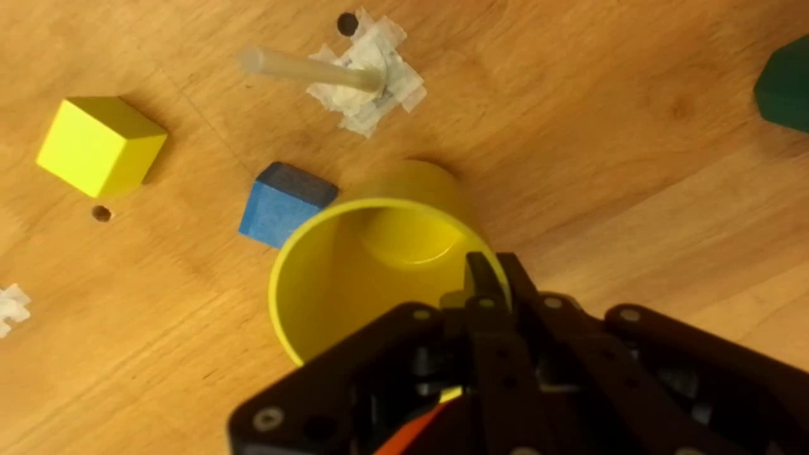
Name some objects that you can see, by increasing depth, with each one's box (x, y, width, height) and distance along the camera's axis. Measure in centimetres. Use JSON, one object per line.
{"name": "yellow block", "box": [37, 97, 130, 101], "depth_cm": 19.6}
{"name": "blue block", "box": [239, 162, 99, 86], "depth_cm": 20.2}

